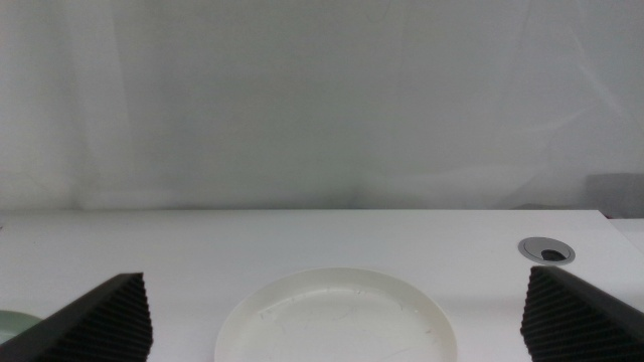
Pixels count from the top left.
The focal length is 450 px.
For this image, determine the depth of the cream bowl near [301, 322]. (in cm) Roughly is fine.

39 cm

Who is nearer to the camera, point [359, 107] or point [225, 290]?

point [225, 290]

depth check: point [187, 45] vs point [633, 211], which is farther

point [633, 211]

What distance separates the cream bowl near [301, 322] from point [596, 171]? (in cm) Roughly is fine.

48 cm

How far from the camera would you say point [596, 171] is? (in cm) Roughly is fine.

62 cm

